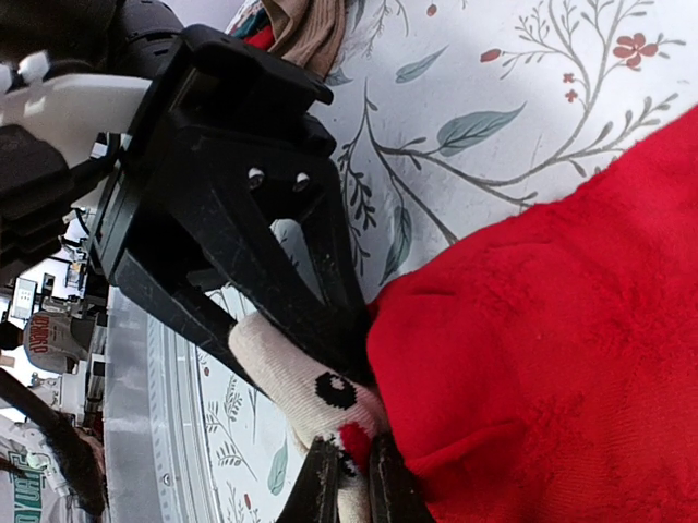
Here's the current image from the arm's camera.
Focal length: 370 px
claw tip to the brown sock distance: 22.7 cm
